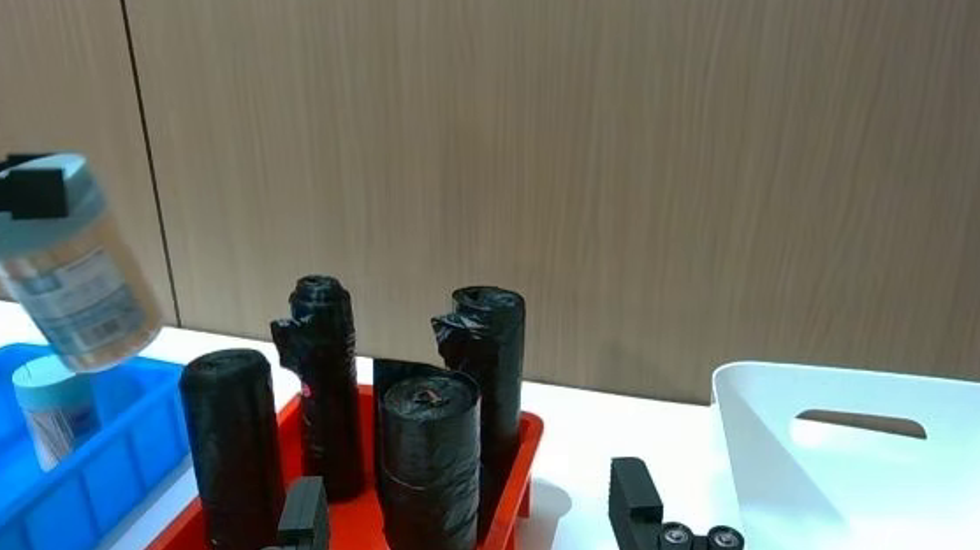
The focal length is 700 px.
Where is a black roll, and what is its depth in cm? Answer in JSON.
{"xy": [227, 385], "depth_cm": 33.5}
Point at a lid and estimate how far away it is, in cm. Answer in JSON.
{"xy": [46, 382], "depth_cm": 49.4}
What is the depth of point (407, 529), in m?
0.327
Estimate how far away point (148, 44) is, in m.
0.659
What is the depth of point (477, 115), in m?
0.584
